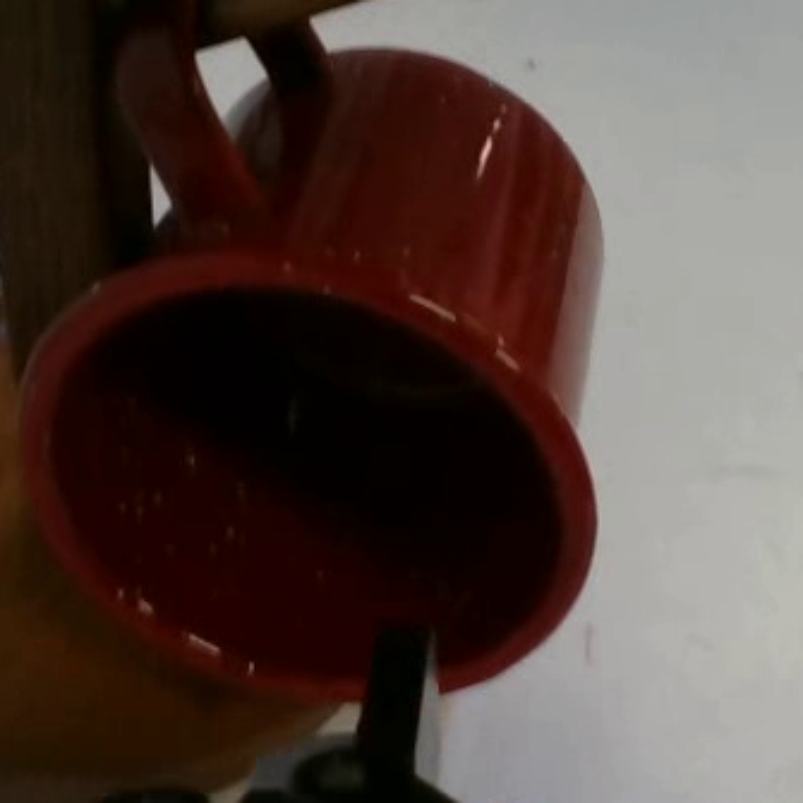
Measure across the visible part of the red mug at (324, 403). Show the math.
True size ≈ 12.4 cm
Opposite edges: (248, 684), (420, 53)
Size in the image = √((420 − 248)² + (684 − 53)²) = 654 px
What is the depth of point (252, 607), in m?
0.281
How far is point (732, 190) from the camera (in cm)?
47.4
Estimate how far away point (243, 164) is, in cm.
23.4
